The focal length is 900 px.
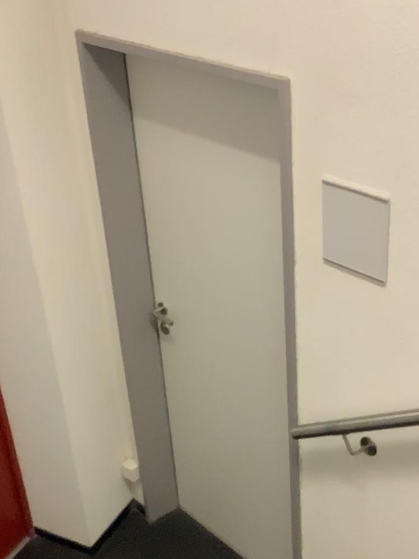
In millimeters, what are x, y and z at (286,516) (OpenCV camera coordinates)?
(279, 850, 3181)

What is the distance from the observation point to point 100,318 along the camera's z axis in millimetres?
3463

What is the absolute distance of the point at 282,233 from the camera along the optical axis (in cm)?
262

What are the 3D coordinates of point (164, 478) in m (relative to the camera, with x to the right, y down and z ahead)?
(-0.19, 0.85, 3.79)

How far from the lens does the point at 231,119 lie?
105 inches

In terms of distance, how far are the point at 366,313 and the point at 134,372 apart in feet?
4.85

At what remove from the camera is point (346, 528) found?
269 centimetres

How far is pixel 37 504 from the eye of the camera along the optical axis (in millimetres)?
3706

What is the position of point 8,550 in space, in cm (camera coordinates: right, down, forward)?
(-84, 113, 367)

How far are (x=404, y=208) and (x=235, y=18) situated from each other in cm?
65

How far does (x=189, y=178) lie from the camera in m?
2.99

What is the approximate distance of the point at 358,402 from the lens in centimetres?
245

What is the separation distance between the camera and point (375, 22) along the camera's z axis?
6.49 feet

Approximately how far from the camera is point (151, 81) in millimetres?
2966
